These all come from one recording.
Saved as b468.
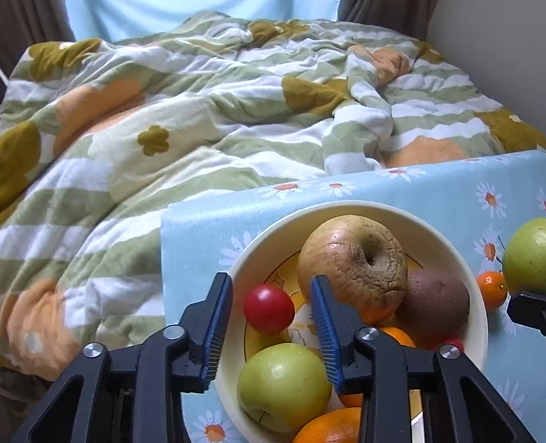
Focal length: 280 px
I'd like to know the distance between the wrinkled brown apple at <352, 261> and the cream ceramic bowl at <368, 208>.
About 0.074 m.
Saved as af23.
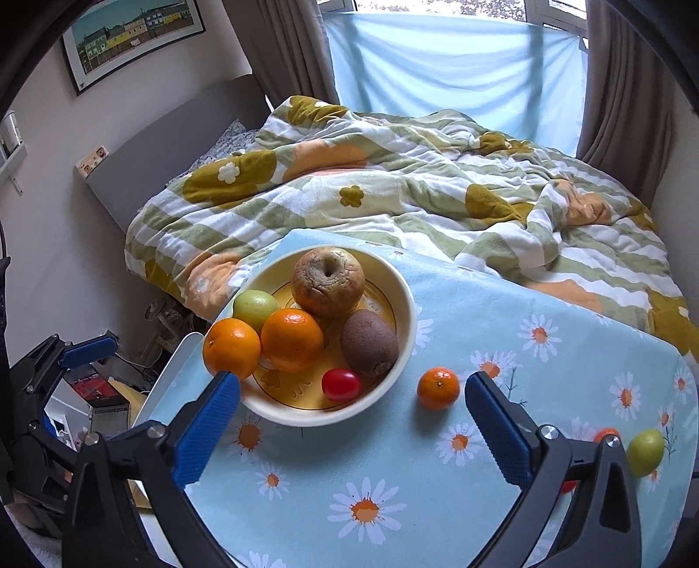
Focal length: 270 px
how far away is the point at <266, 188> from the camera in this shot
Somewhere near 0.777 m.
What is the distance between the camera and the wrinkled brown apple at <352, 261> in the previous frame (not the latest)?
The depth is 0.144 m.
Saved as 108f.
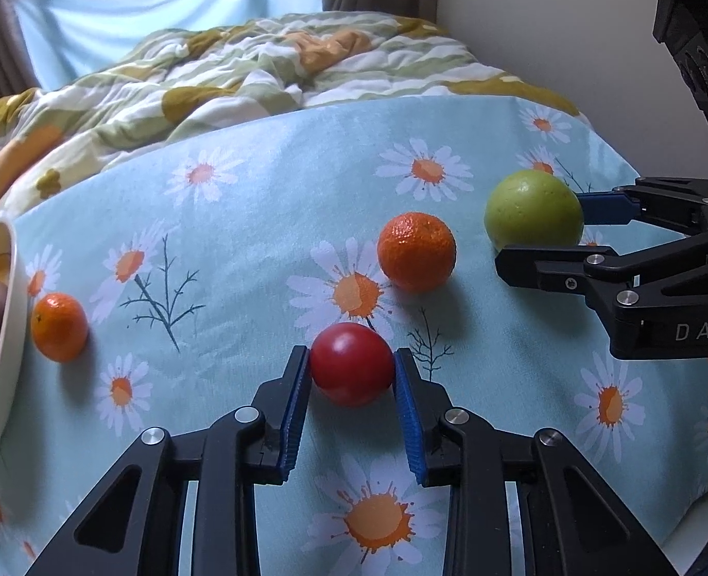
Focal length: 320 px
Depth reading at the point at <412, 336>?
0.141 m.
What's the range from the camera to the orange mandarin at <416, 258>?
The camera is 0.129 m from the orange mandarin at <416, 258>.
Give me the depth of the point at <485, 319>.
About 0.146 m from the camera.
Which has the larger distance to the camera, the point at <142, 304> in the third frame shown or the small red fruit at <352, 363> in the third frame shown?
The point at <142, 304> in the third frame shown is the more distant one.
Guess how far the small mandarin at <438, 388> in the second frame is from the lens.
Close to 0.201 m.
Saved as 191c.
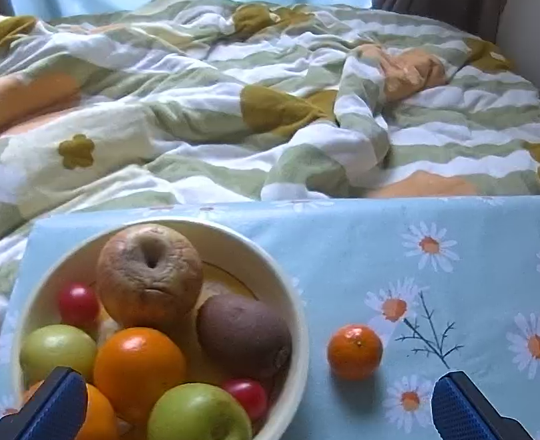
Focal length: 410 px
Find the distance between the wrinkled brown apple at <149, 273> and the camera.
Maybe 0.239 m.
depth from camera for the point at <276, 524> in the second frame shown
It's roughly 0.175 m from the lens.
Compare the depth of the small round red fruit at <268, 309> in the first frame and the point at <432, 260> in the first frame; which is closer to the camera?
The small round red fruit at <268, 309> in the first frame, by the look of it.
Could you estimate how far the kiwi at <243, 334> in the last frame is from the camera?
It's about 0.240 m away.
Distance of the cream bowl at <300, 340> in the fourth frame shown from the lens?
The camera is 0.245 m from the cream bowl at <300, 340> in the fourth frame shown.
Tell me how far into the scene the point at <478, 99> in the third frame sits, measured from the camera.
Approximately 0.238 m.
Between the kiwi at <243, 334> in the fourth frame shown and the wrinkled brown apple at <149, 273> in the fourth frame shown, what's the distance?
I'd say 0.067 m.
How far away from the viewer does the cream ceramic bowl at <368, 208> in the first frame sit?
I'd estimate 0.204 m.
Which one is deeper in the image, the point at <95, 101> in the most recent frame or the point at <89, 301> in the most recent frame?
The point at <95, 101> in the most recent frame.
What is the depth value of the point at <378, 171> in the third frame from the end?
About 0.694 m.
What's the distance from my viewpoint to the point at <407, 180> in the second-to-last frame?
Somewhere near 0.184 m.
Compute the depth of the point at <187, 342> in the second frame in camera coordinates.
About 0.268 m from the camera.
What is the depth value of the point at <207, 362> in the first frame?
It's roughly 0.072 m from the lens.
